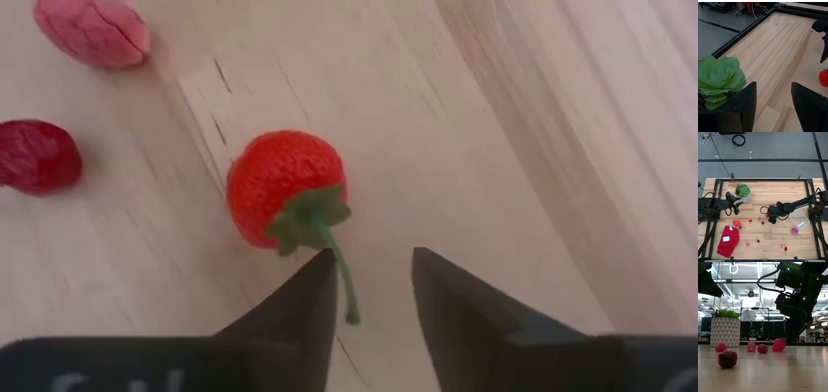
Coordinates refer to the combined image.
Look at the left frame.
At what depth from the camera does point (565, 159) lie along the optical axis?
145mm

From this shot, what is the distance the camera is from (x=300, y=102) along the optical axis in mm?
139

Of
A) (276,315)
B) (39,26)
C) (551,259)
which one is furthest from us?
(551,259)

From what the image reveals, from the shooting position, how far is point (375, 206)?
13.8 centimetres

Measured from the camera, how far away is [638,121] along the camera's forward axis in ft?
0.488

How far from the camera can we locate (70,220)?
0.424 feet

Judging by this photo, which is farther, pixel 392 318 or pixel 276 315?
pixel 392 318

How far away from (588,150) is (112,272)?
19.3cm

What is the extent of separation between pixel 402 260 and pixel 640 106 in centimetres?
12.2

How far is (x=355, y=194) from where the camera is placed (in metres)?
0.138

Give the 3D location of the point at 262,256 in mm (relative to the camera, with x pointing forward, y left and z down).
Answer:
(133, 31, 22)

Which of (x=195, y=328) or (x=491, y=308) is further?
(x=195, y=328)

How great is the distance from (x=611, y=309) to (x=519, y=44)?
0.378 ft

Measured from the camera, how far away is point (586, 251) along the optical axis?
0.143 m

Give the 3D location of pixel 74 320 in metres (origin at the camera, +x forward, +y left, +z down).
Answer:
(0.127, 0.098, 0.045)

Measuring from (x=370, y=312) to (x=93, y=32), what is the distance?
0.136 meters

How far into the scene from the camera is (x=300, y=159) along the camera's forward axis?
0.332ft
